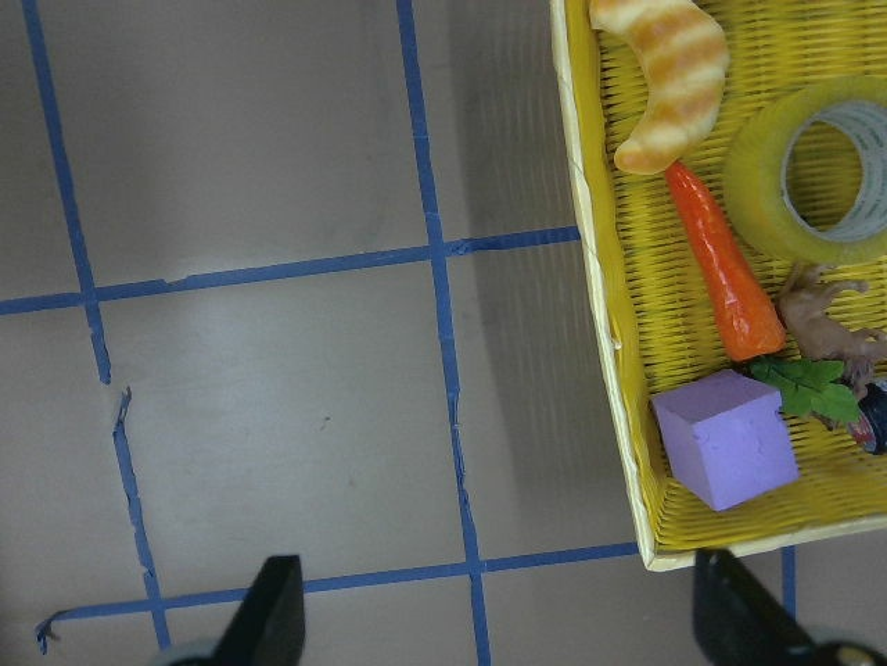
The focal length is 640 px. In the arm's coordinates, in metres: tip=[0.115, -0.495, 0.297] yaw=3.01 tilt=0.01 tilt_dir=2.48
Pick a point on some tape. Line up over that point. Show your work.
Tape: pixel (851, 103)
Spot straight below the gripper: (462, 371)
Gap right in the image ~ 0.228 m
Gap up in the image ~ 0.163 m
Image right, in the arm's axes = (cos(yaw), sin(yaw)) = (cos(3.01), sin(3.01)) = (-0.991, 0.131)
Image up, in the arm's axes = (-sin(yaw), cos(yaw)) = (-0.131, -0.991)
Move = gap right * image right + gap up * image up = 0.228 * (-0.991, 0.131) + 0.163 * (-0.131, -0.991) = (-0.247, -0.132) m
New position = tip + move = (0.115, -0.495) + (-0.247, -0.132) = (-0.132, -0.627) m
Length of the move = sqrt((-0.247)**2 + (-0.132)**2) = 0.280 m
Lined up already (within 0.02 m)? 0.280 >= 0.02, so no
